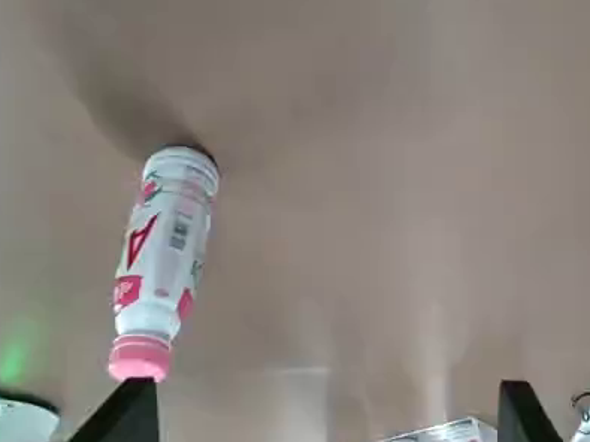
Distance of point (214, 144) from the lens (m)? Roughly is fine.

0.53 m.

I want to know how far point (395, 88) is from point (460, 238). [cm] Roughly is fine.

22 cm.

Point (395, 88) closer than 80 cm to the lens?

Yes.

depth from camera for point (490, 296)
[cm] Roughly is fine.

71 cm.

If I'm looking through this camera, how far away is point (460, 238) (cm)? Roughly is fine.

62 cm.

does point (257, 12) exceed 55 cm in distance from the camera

No.

